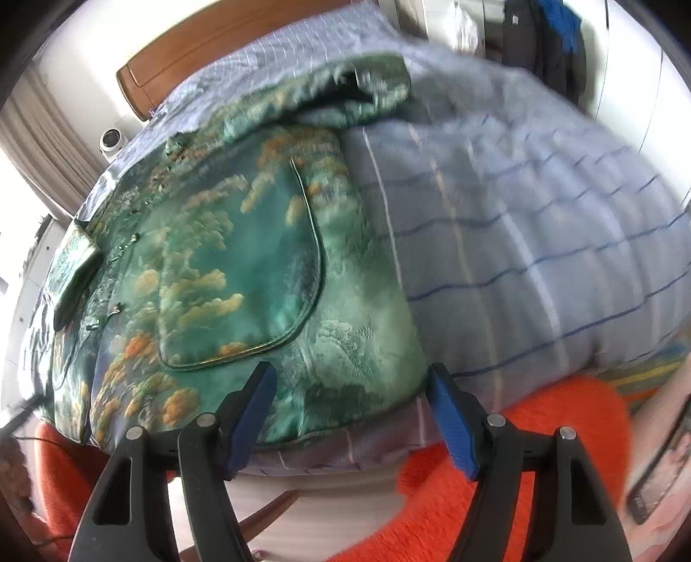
Range to the grey-blue striped cover at pixel [518, 234]? Roughly is fine.
The depth is 159 mm.
Range to the spot at pixel [473, 351]? Roughly is fine.
The depth is 137 mm.
Range to the spot at pixel [182, 142]? Roughly is fine.
The depth is 393 mm.
Range to the spot at pixel [259, 281]? Roughly is fine.
The depth is 158 mm.
Range to the spot at pixel [561, 306]? Roughly is fine.
The depth is 127 mm.
